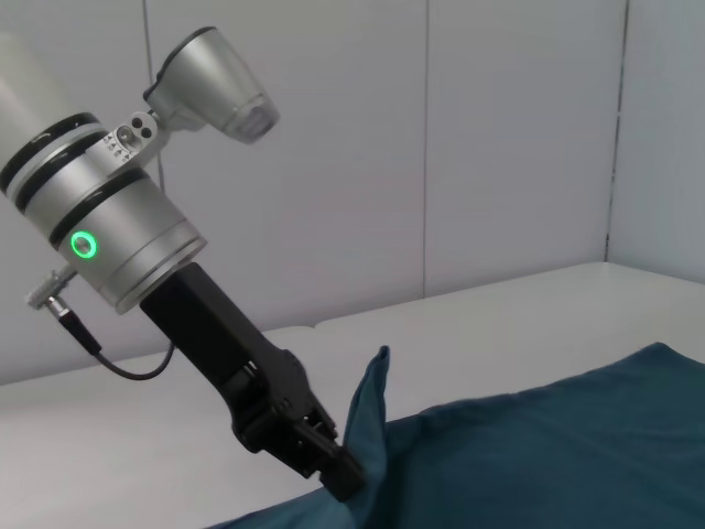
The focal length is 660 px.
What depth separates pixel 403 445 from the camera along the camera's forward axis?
1.923 feet

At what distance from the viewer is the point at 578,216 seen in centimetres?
116.8

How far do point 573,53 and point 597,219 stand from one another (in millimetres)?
298

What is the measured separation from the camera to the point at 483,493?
0.52m

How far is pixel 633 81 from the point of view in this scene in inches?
43.94

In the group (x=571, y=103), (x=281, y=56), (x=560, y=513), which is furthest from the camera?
(x=571, y=103)

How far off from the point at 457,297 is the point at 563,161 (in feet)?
0.99

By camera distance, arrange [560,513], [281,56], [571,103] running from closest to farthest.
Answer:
[560,513], [281,56], [571,103]

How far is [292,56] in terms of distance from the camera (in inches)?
32.84

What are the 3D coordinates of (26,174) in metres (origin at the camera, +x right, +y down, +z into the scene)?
(-0.186, -0.051, 0.377)

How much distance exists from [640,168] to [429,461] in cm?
77.8

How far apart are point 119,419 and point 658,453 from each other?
1.617 ft

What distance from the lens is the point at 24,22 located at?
0.69m

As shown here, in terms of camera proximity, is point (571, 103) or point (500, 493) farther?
point (571, 103)

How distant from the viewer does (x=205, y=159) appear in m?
0.81

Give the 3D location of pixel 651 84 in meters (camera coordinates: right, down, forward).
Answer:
(0.472, -0.294, 1.091)

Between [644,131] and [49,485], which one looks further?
[644,131]

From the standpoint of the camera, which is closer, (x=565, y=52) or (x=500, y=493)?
(x=500, y=493)

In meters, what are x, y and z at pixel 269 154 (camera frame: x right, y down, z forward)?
(-0.115, -0.141, 0.850)

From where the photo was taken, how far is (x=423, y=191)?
3.234 feet

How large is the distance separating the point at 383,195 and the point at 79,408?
48.4cm

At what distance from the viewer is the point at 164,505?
20.40 inches

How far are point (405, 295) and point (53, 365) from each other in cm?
49.5
